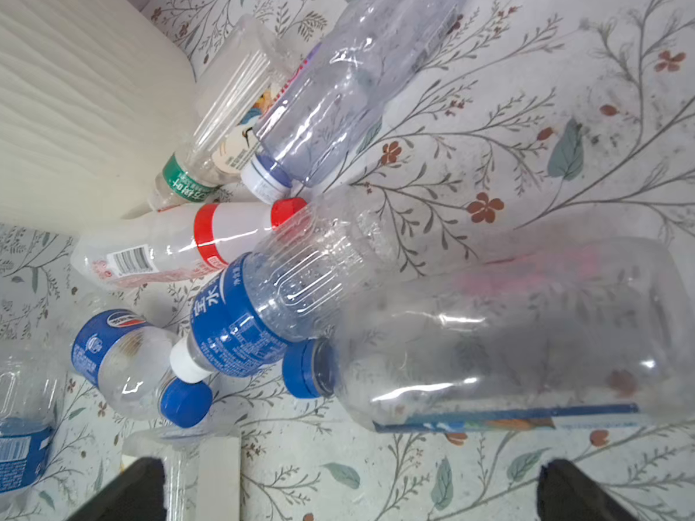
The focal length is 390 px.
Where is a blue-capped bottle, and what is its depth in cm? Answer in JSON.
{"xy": [387, 33], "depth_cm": 23.3}
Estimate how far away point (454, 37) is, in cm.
26.1
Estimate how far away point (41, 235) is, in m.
0.50
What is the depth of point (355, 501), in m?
0.23
